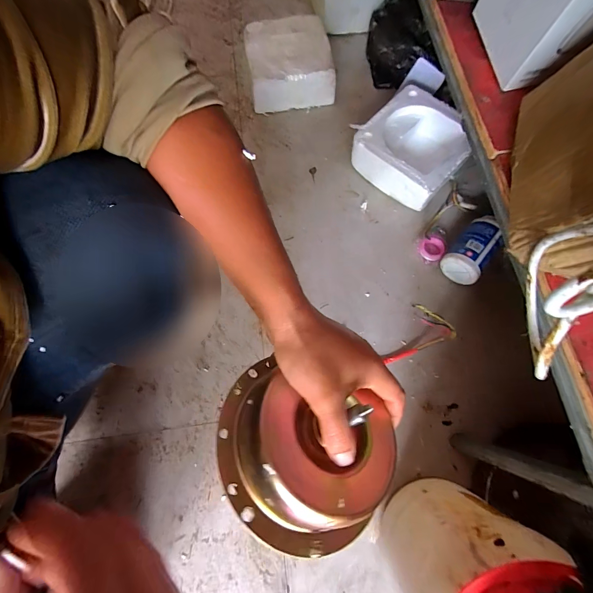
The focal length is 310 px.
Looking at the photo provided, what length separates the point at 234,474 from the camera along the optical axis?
221 millimetres

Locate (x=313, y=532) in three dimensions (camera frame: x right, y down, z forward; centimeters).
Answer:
(1.2, 16.5, 22.0)

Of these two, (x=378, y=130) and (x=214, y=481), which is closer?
(x=214, y=481)

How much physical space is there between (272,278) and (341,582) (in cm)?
51.0

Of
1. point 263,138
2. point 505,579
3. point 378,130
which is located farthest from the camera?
point 263,138

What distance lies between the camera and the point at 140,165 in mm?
225

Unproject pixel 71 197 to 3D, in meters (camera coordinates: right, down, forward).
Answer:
(-0.131, -0.058, 0.185)

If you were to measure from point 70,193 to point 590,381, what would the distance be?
1.380 feet

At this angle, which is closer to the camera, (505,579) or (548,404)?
(505,579)

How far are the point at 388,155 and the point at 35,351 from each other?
62.0 cm

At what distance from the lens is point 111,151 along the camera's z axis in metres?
0.212

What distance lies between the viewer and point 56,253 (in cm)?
19.0

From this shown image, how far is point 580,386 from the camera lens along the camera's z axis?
0.279m

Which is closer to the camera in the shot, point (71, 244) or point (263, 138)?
point (71, 244)

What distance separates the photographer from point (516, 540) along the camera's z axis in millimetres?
307

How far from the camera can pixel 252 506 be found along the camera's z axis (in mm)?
215

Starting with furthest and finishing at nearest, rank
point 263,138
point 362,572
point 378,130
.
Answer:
point 263,138, point 378,130, point 362,572

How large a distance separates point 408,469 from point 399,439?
0.045 m

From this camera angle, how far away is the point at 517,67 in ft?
1.124

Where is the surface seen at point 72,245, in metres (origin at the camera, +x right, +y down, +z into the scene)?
(-0.135, -0.031, 0.191)

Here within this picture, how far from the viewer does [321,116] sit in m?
0.738

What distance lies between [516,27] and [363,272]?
0.388m

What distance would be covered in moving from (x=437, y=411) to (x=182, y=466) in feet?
1.455
